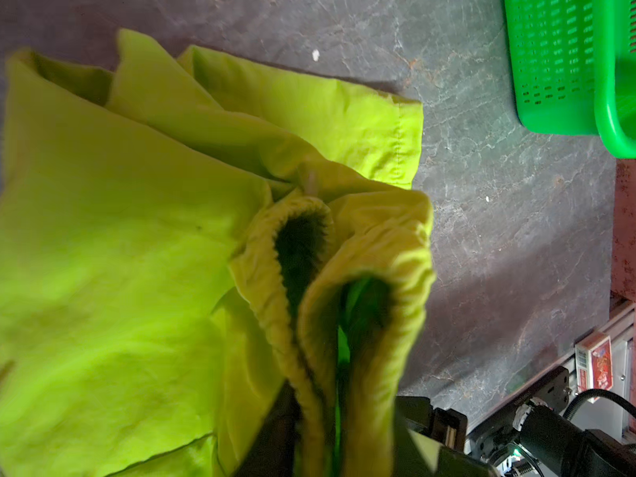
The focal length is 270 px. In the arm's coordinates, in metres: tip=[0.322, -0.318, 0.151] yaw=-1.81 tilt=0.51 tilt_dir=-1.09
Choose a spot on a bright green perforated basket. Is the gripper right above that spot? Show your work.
Bright green perforated basket: pixel (588, 45)
Spot straight below the gripper: (264, 279)
Error right in the picture ≈ 0.248 m
Error up in the picture ≈ 0.174 m
Picture right, in the arm's axes = (cos(yaw), sin(yaw)) = (cos(-1.81), sin(-1.81)) = (-0.237, -0.972)
Picture up, in the arm's axes = (-sin(yaw), cos(yaw)) = (0.972, -0.237)
Move = error right × picture right + error up × picture up = 0.248 × (-0.237, -0.972) + 0.174 × (0.972, -0.237) = (0.110, -0.282) m
New position = tip + move = (0.322, -0.318) + (0.110, -0.282) = (0.432, -0.600) m
Distance to move = √(0.110² + (-0.282)²) = 0.303 m
Lined up (within 0.02 m)? 0.303 ≥ 0.02, so no
